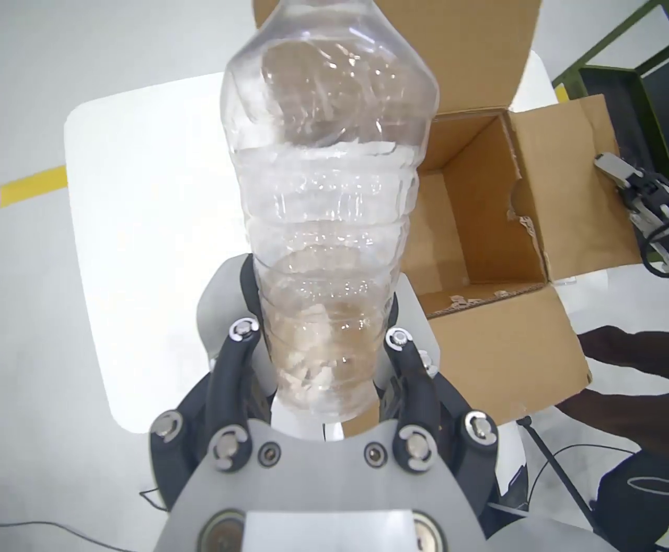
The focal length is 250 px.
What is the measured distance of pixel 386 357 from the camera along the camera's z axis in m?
0.088

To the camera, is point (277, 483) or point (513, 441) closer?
point (277, 483)

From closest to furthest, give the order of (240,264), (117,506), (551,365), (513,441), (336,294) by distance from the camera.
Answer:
1. (336,294)
2. (240,264)
3. (551,365)
4. (513,441)
5. (117,506)

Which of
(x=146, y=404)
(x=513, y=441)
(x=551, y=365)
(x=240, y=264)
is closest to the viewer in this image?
(x=240, y=264)

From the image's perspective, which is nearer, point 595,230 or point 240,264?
point 240,264

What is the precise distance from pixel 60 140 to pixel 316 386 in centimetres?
154.0

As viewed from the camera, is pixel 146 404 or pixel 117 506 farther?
pixel 117 506

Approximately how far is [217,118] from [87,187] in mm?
254

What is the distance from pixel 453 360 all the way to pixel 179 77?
57.37 inches

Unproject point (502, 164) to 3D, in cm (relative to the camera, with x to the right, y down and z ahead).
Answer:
(23.7, -15.3, 32.5)

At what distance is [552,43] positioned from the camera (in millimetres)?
1251

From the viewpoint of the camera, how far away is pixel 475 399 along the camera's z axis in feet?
0.813

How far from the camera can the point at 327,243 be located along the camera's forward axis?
76 millimetres

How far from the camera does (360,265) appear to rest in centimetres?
8.2

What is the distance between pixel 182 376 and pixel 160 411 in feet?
0.227

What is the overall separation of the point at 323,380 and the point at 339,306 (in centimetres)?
3.8

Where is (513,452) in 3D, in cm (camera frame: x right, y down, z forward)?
(60.5, 56.4, 75.4)

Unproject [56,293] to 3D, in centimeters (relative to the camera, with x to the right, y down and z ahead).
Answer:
(-108.1, 6.2, 92.9)

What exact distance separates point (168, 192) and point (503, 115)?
0.519m

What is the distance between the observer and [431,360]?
87 mm

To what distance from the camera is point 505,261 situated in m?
0.359

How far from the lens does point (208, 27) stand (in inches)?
41.40

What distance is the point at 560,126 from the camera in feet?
0.935
